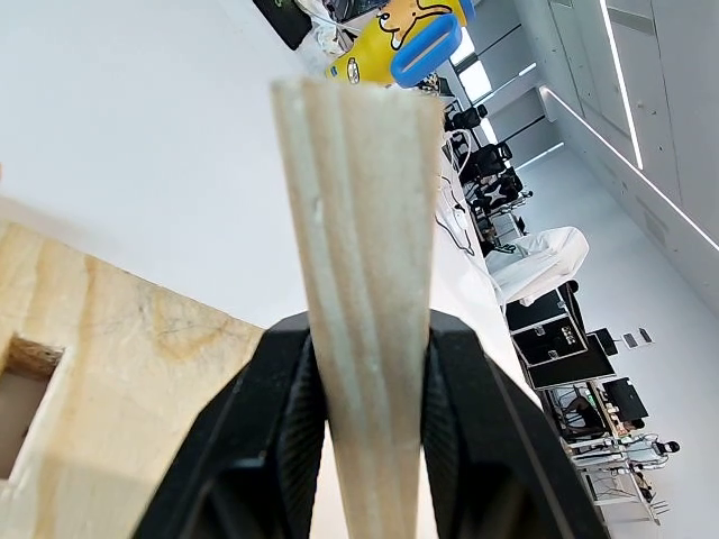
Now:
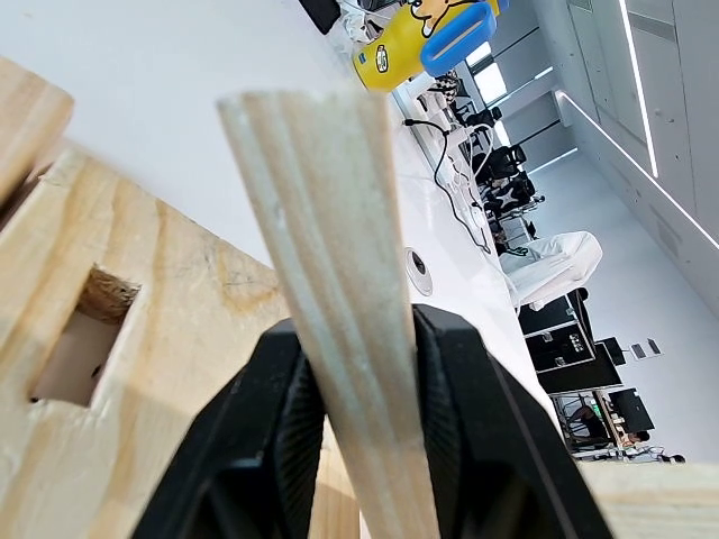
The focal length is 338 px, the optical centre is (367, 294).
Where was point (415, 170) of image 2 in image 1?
hidden
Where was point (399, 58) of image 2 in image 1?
[370, 71]
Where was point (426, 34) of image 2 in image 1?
[395, 46]
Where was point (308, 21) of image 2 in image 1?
[276, 38]
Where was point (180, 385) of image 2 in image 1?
[106, 446]
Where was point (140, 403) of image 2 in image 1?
[63, 470]
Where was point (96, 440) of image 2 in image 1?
[17, 511]
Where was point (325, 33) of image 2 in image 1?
[294, 48]
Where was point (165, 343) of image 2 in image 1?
[90, 404]
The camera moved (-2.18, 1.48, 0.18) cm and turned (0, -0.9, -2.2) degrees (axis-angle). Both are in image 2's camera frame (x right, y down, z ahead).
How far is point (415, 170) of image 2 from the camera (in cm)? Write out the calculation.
In image 1: hidden, so can't triangulate
Depth by eye ≈ 57.6 cm
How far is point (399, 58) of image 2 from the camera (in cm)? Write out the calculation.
In image 1: (370, 71)
Lens distortion: small
With the camera's turn undone = (370, 71) rotated by (0, 0.9, 2.2) degrees = (384, 71)
Disparity in x = 384 - 399 = -15 px
Pixels from centre = 384 - 367 = 17 px
Depth = (focal length * move right - pixels from centre * move ahead) / disparity = (338 * (-2.18) - 17 * 0.18) / (-15) = (-736.84 - 3.06) / (-15) = -739.9 / (-15) = 49.3 cm
